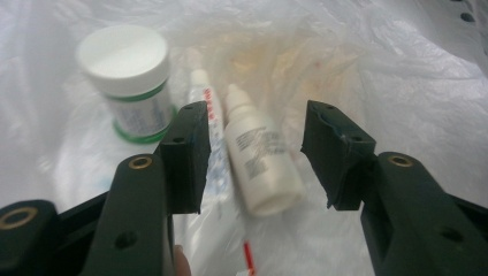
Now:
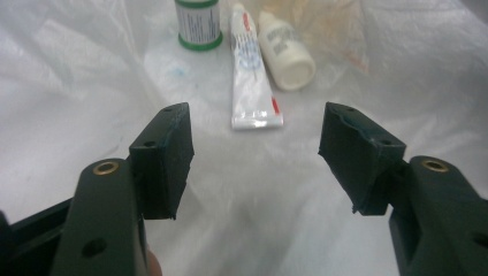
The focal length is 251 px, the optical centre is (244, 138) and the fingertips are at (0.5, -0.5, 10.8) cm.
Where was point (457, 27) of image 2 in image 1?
[474, 102]
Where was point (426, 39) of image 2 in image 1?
[437, 118]
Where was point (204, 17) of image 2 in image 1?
[144, 109]
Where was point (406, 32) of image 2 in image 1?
[413, 107]
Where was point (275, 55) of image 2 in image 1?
[248, 178]
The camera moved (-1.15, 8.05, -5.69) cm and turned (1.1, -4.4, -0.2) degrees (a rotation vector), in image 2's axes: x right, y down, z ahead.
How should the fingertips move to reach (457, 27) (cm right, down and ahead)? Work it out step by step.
In image 1: (474, 102)
Lens distortion: small
Corrected for the turn = (474, 102) rotated by (-1.1, 4.4, 0.2) degrees = (512, 105)
Parallax in y = 105 - 27 = 78 px
Pixels from centre = 105 - 138 = -33 px
Depth = (focal length · move down - pixels from centre · move ahead) / parallax = (251 · 8.05 - (-33) · (-5.69)) / 78 = (2020.55 - 187.77) / 78 = 1832.78 / 78 = 23.5 cm
Right of the camera ≈ 20.2 cm
Down from the camera ≈ -10.6 cm
From the fingertips = (right, down, depth) - fingertips = (20.2, -10.6, 23.5) - (0.5, -0.5, 10.8) = (19.7, -10.1, 12.7) cm
Would the fingertips close on that exact spot? no
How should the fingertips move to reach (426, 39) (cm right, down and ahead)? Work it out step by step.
In image 1: (437, 118)
Lens distortion: small
Corrected for the turn = (437, 118) rotated by (-1.1, 4.4, 0.2) degrees = (469, 122)
Parallax in y = 122 - 39 = 83 px
Pixels from centre = 122 - 138 = -16 px
Depth = (focal length · move down - pixels from centre · move ahead) / parallax = (251 · 8.05 - (-16) · (-5.69)) / 83 = (2020.55 - 91.04) / 83 = 1929.51 / 83 = 23.2 cm
Right of the camera ≈ 17.0 cm
Down from the camera ≈ -9.3 cm
From the fingertips = (right, down, depth) - fingertips = (17.0, -9.3, 23.2) - (0.5, -0.5, 10.8) = (16.5, -8.8, 12.4) cm
Would the fingertips close on that exact spot? no
